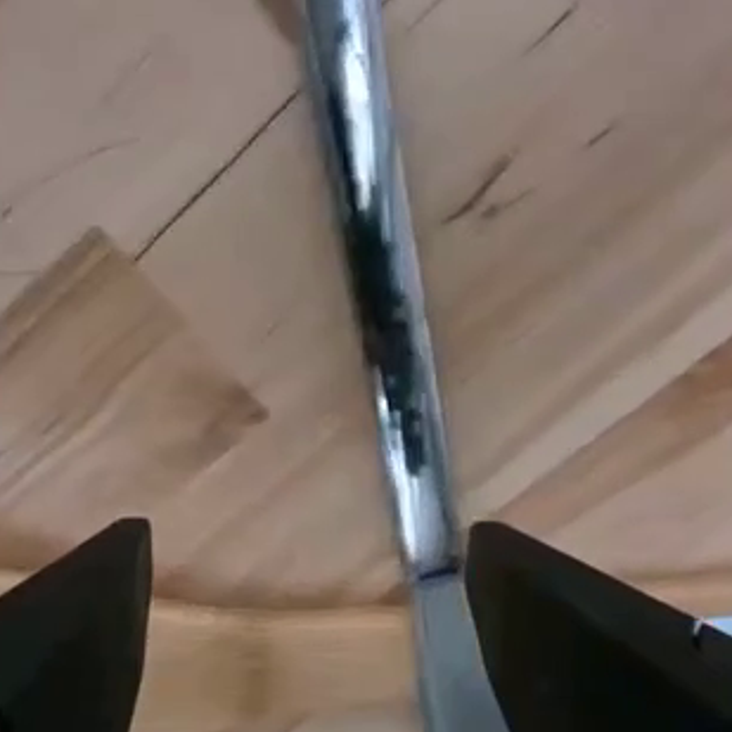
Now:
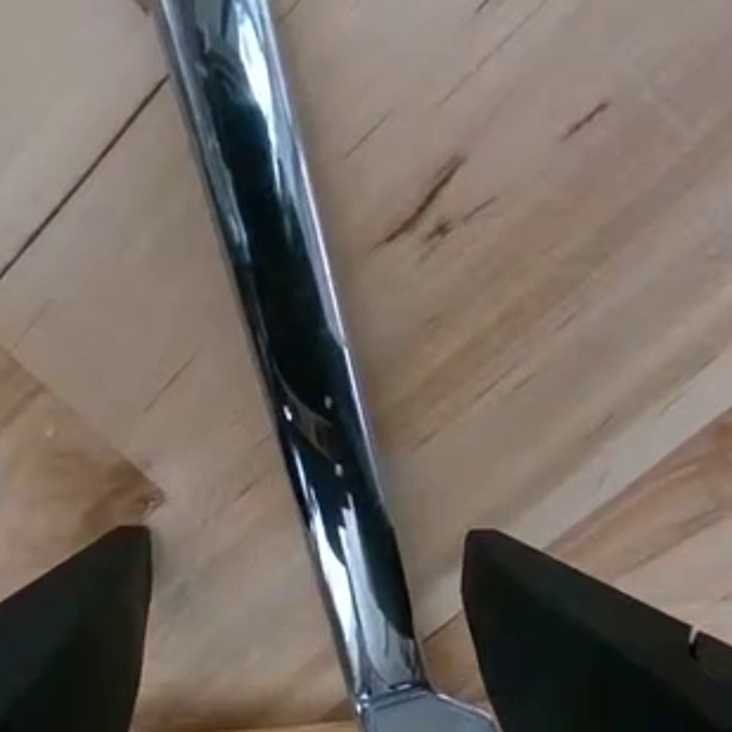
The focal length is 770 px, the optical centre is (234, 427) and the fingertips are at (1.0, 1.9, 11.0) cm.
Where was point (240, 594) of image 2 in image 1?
[319, 494]
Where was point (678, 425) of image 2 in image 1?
[655, 375]
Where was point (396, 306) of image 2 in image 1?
[455, 270]
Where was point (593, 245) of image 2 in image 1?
[599, 231]
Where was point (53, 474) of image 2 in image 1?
[181, 394]
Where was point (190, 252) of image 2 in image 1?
[305, 222]
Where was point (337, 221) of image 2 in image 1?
[419, 200]
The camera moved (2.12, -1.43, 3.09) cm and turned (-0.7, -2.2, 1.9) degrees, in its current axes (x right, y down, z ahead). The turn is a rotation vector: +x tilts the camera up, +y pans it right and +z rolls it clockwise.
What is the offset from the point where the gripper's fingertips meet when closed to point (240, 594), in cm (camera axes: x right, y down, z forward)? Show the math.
Match in image 1: (319, 494)
Lens distortion: small
With the camera's turn undone = (319, 494) rotated by (0.7, 2.2, -1.9) degrees = (351, 481)
Parallax in y = 481 - 594 = -113 px
Pixels from centre = 481 - 427 = 54 px
Depth = (focal length · move down - pixels from centre · move ahead) / parallax = (770 · (-1.43) - 54 · 3.09) / (-113) = (-1101.1 - 166.86) / (-113) = -1267.96 / (-113) = 11.2 cm
Right of the camera = (x - centre x) · depth / focal length = (240 - 234) · 11.2 / 770 = 0.1 cm
Down from the camera = (y - centre y) · depth / focal length = (594 - 427) · 11.2 / 770 = 2.4 cm
From the fingertips = (right, down, depth) - fingertips = (0.1, 2.4, 11.2) - (1.0, 1.9, 11.0) = (-0.9, 0.5, 0.2) cm
Between the fingers? yes
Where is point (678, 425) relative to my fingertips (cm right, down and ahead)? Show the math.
Match in image 1: (655, 375)
Lens distortion: small
With the camera's turn undone = (655, 375) rotated by (0.7, 2.2, -1.9) degrees = (693, 350)
Parallax in y = 350 - 425 = -75 px
Pixels from centre = 350 - 427 = -77 px
Depth = (focal length · move down - pixels from centre · move ahead) / parallax = (770 · (-1.43) - (-77) · 3.09) / (-75) = (-1101.1 - (-237.93)) / (-75) = -863.17 / (-75) = 11.5 cm
Right of the camera = (x - centre x) · depth / focal length = (678 - 234) · 11.5 / 770 = 6.6 cm
Down from the camera = (y - centre y) · depth / focal length = (425 - 427) · 11.5 / 770 = 0.0 cm
From the fingertips = (right, down, depth) - fingertips = (6.6, 0.0, 11.5) - (1.0, 1.9, 11.0) = (5.6, -1.9, 0.5) cm
Between the fingers? no
